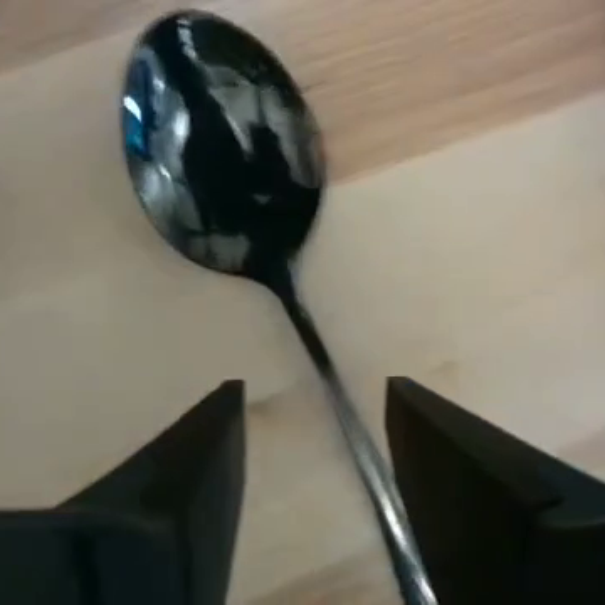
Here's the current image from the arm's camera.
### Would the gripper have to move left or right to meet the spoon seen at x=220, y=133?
Left.

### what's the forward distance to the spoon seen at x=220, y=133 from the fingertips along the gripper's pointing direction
0.9 inches.

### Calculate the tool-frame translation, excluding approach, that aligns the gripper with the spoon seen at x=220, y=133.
Left: 0.8 inches / up: 2.0 inches.

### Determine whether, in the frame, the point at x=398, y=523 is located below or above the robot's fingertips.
Below.

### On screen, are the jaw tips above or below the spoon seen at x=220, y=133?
Below.

